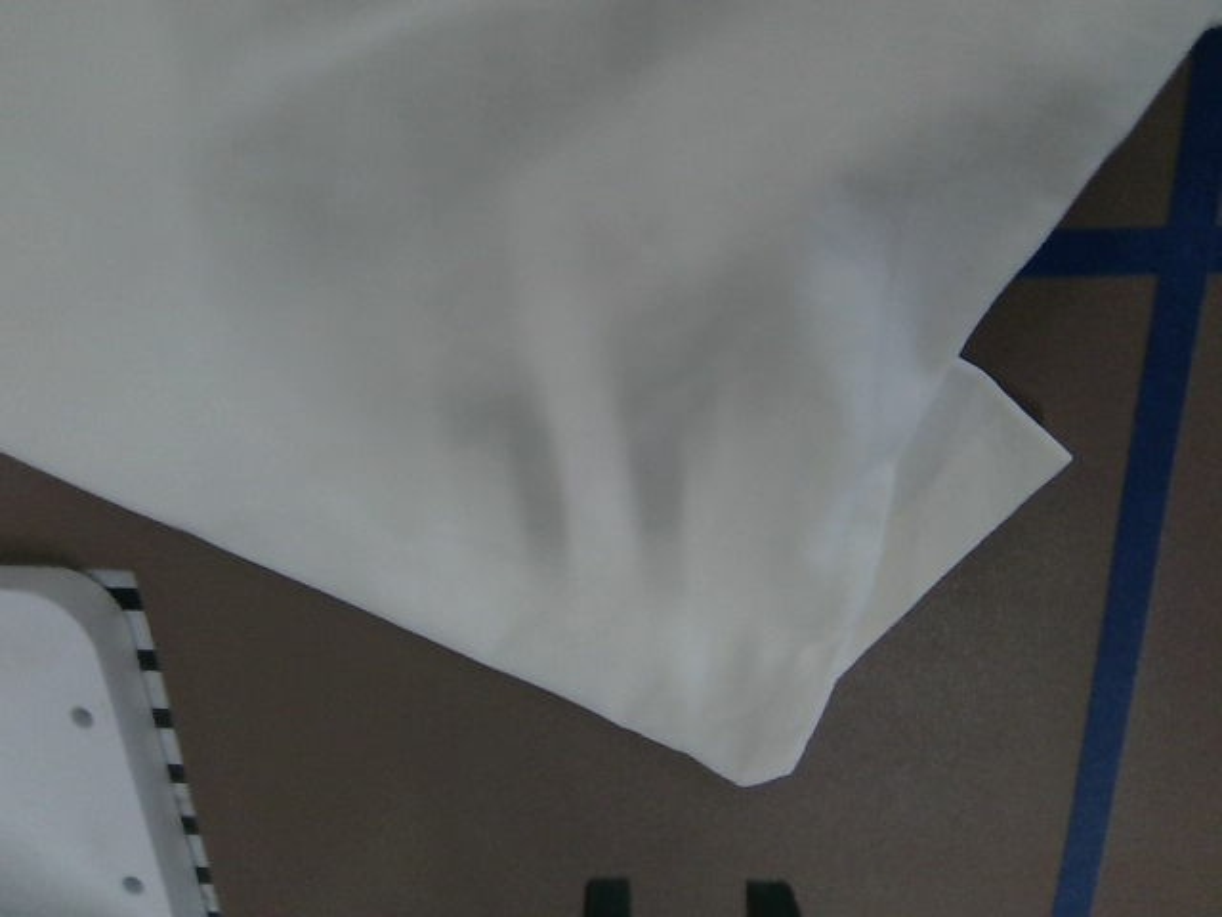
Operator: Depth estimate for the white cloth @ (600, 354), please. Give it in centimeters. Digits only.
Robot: 20.1
